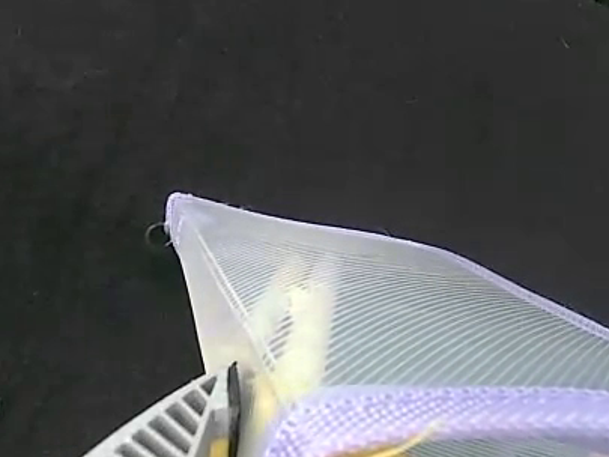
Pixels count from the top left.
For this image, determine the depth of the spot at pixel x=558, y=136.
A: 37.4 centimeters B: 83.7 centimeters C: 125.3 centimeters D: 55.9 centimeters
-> A
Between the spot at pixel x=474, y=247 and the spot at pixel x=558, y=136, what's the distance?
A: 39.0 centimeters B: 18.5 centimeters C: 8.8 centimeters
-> C
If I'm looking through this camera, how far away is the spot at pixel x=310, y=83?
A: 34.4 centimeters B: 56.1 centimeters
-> A
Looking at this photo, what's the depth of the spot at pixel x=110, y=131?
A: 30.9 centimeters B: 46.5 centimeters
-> A
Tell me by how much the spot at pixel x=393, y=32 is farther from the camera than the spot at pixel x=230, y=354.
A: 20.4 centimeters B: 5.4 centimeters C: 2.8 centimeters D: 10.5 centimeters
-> A
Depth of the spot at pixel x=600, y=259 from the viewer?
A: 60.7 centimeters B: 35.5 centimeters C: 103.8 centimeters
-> B
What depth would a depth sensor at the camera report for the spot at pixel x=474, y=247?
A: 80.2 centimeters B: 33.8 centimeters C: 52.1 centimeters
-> B
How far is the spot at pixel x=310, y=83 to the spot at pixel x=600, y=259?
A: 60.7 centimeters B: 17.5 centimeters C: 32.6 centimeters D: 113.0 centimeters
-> B
